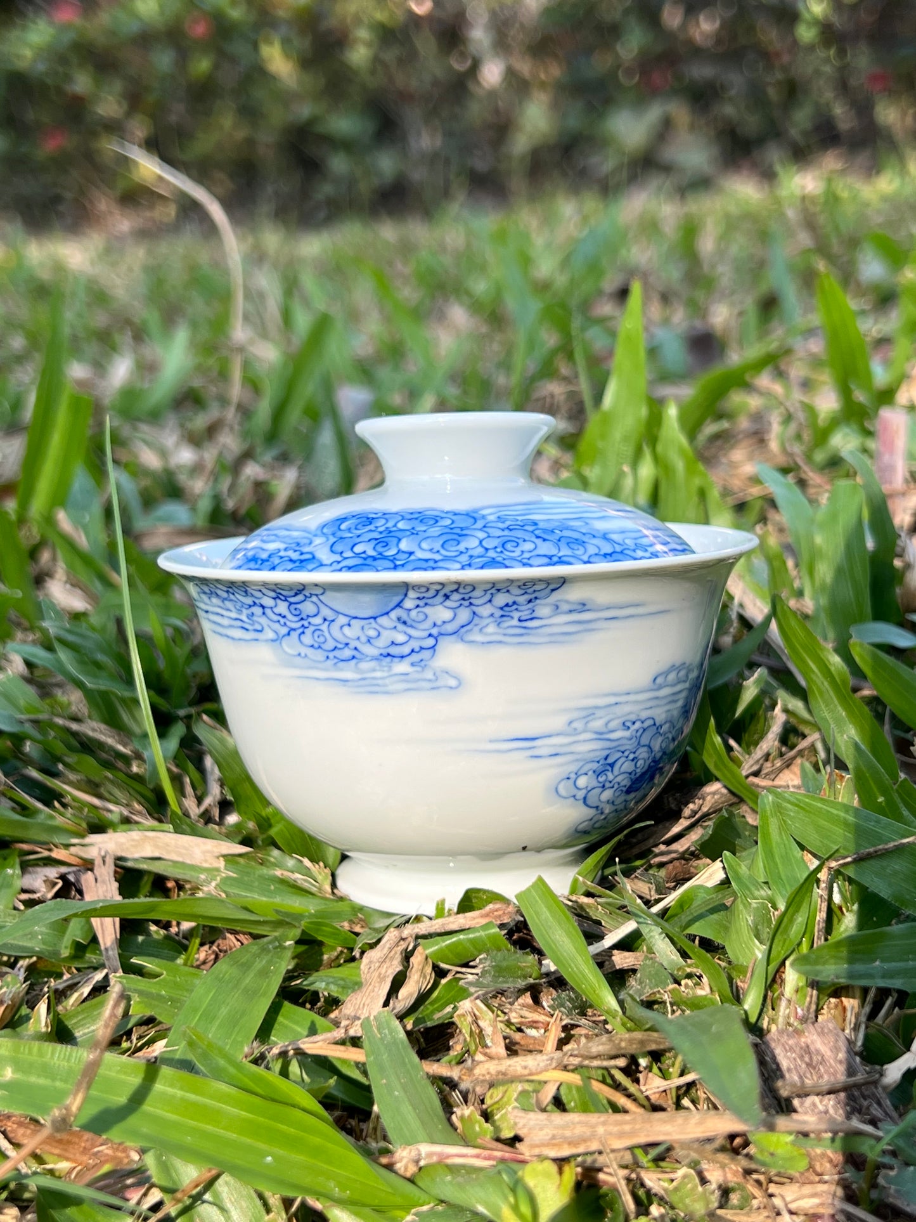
(1) How far is the white porcelain bowl from where the picture was taken in inches? Number only.
Solution: 11.2
(2) How far does the camera sit from the wood chip seen at <645, 1129> in inches? Number only.
Solution: 10.3
(3) The bowl rim — depth in inches? Number only.
Solution: 10.8
(4) What's the depth of pixel <309, 679> in this frame in inches? Number only.
Solution: 11.5
